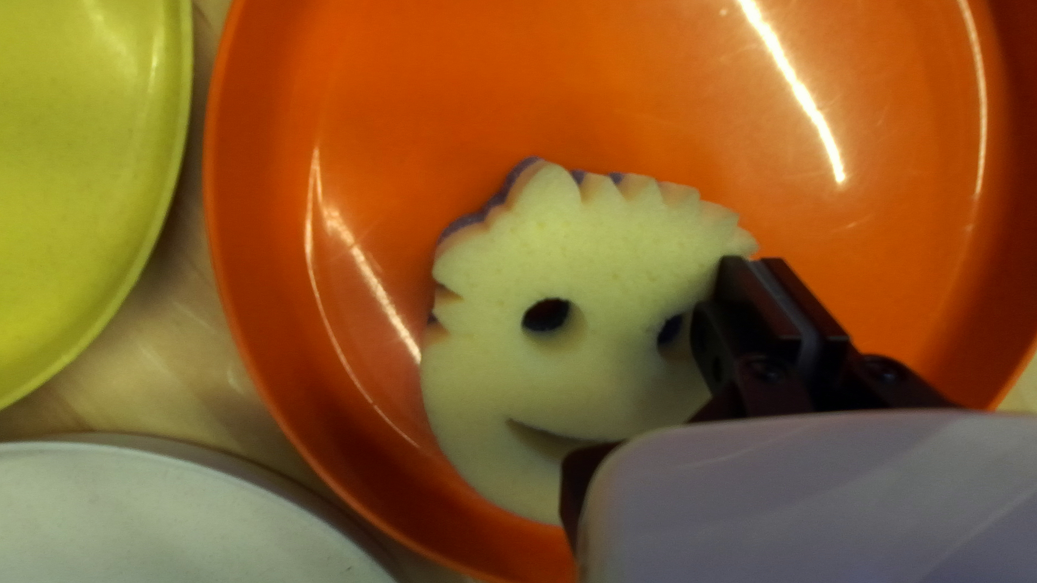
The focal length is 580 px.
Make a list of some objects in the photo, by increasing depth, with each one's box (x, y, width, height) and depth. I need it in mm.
1. yellow plate: [0, 0, 192, 407]; 161 mm
2. orange plate: [205, 0, 832, 583]; 180 mm
3. white plate: [0, 433, 396, 150]; 199 mm

